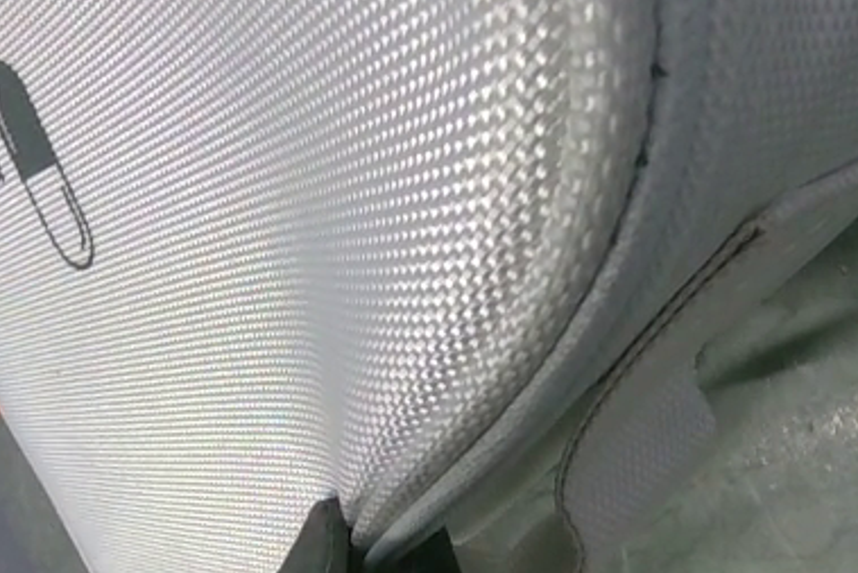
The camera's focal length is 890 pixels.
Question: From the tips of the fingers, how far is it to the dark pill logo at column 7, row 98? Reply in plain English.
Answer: Around 4.0 inches, I'd say.

